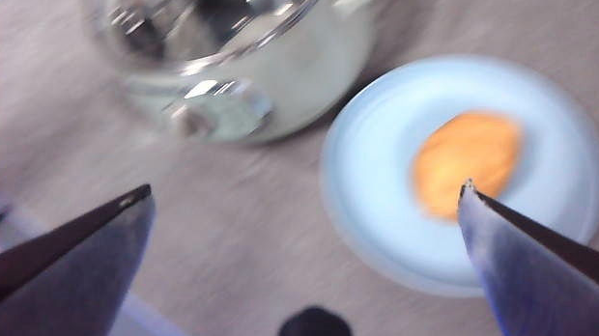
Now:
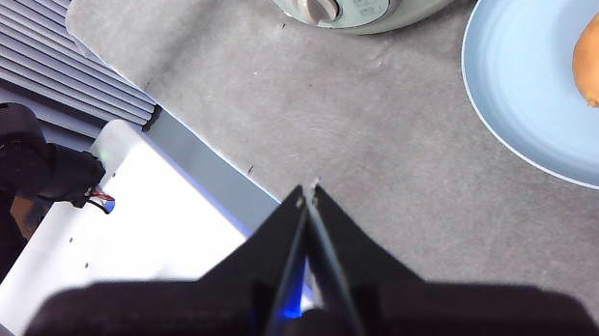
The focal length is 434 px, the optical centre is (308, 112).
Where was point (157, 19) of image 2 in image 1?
[14, 118]
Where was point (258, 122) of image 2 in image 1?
hidden
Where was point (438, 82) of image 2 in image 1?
[305, 190]
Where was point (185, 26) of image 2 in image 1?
[46, 127]
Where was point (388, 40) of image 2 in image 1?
[261, 150]
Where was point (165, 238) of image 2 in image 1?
out of view
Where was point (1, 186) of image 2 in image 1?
out of view
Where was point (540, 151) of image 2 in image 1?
[391, 254]
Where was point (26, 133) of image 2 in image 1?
out of view
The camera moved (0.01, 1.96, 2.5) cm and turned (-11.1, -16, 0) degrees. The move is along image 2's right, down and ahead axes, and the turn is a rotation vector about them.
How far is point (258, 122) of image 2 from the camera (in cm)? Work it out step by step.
Same point in image 1: hidden, so can't triangulate
Estimated depth: about 44.1 cm
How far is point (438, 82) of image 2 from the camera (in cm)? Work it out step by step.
Same point in image 1: (305, 190)
Lens distortion: small
Corrected for the turn = (305, 190) rotated by (11.1, 16, 0) degrees = (429, 106)
Disparity in y = 106 - 82 = 24 px
Pixels from centre = 106 - 112 = -6 px
Depth = (focal length * move down - pixels from centre * move ahead) / disparity = (434 * 1.96 - (-6) * 2.5) / 24 = (850.64 - (-15)) / 24 = 865.64 / 24 = 36.1 cm
